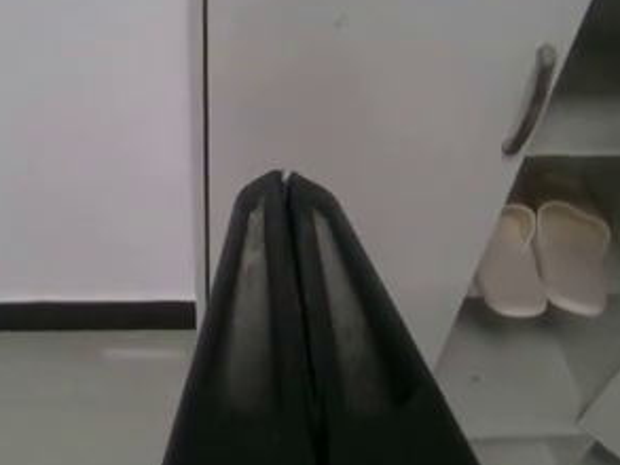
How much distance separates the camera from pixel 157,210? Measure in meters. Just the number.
0.990

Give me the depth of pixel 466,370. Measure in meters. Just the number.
1.045

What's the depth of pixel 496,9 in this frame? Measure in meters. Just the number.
0.479

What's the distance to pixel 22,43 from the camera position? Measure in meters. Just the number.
0.767

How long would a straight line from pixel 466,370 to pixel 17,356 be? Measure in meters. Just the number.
0.716

